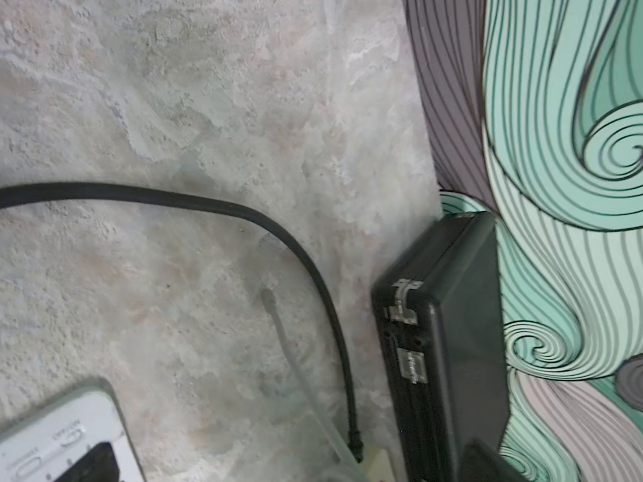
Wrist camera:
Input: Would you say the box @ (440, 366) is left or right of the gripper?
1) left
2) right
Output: 2
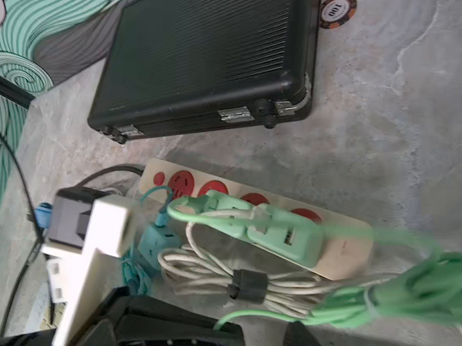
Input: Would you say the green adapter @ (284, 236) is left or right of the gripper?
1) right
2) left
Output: 1
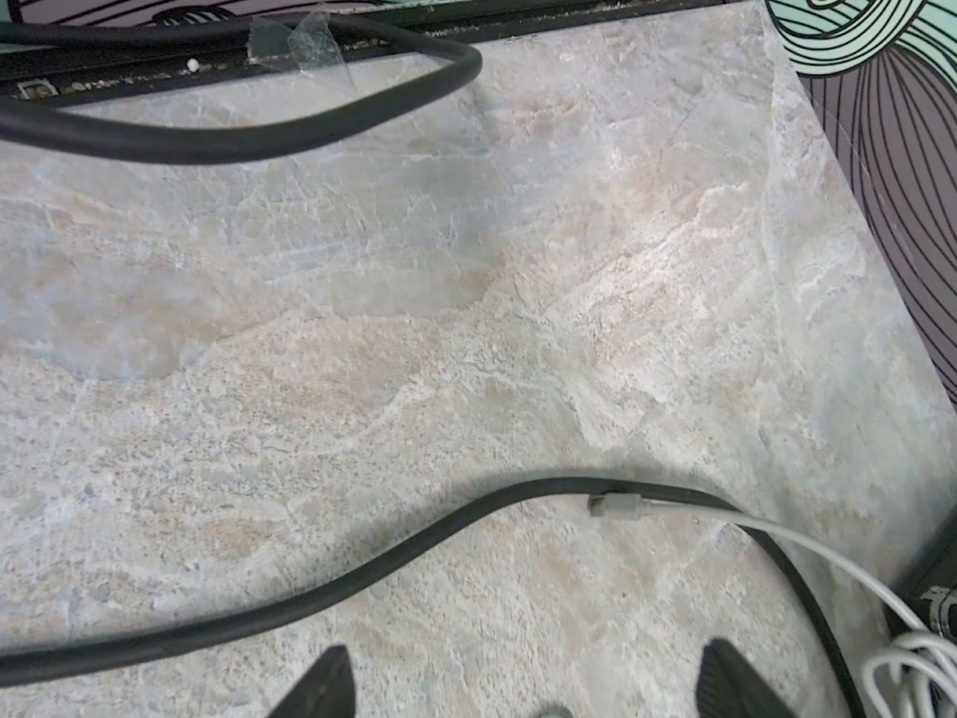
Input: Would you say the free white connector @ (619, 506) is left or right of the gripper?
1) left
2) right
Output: 2
